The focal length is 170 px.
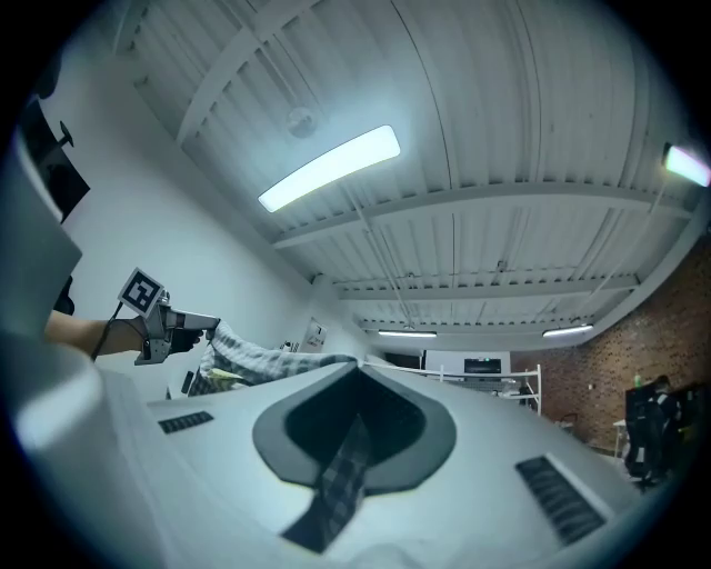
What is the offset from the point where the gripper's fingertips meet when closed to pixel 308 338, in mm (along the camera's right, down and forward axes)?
(-724, 740, 2173)

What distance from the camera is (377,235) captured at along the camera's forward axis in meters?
1.779

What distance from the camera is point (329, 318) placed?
2745 millimetres

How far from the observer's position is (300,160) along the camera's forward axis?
121.4 centimetres

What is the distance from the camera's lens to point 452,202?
1049 millimetres

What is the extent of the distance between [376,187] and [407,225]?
0.484 metres

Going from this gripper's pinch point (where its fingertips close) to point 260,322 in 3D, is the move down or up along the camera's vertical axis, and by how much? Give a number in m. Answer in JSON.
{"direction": "down", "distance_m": 0.434}

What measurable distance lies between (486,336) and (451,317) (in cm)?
111.7

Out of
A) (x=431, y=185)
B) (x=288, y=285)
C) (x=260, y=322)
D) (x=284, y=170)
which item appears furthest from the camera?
(x=288, y=285)

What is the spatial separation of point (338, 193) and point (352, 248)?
0.742 metres

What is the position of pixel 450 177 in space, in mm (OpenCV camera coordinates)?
(701, -816, 1064)

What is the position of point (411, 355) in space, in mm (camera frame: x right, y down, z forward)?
(1568, 2151, 4655)

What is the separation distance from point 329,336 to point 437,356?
15.450 feet

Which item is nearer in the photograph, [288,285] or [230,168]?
[230,168]

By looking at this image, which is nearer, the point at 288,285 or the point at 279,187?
the point at 279,187

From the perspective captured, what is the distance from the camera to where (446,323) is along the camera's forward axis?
10.838ft

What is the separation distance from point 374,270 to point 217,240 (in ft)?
6.482

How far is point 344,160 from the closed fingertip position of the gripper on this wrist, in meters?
1.012

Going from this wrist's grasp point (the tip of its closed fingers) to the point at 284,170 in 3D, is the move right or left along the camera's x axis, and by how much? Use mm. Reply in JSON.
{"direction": "left", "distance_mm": 686}

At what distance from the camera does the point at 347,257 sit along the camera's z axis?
87.82 inches

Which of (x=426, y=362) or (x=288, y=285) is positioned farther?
(x=426, y=362)

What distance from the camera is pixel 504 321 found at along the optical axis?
8.647 ft

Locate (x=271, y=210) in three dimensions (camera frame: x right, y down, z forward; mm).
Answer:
(-724, -602, 1227)

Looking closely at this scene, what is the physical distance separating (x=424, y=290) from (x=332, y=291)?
4.991 feet

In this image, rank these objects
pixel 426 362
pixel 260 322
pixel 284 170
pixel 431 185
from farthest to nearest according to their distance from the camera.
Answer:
pixel 426 362 > pixel 260 322 > pixel 284 170 > pixel 431 185

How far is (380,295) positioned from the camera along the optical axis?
2690 mm

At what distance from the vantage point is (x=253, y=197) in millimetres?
1631
